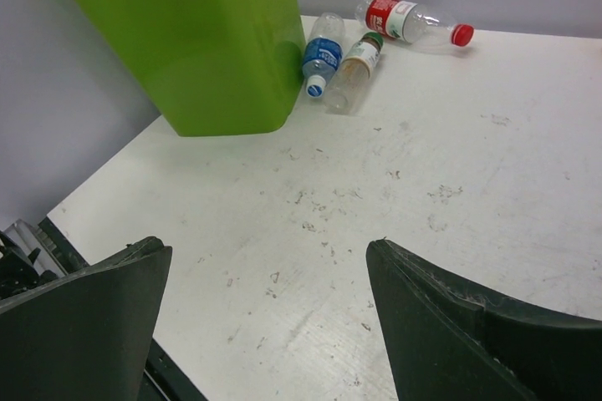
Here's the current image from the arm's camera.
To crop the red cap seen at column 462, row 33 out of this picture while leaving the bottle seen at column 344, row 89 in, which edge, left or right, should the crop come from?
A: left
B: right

B

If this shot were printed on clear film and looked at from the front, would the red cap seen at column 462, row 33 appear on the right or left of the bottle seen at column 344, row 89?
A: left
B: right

B

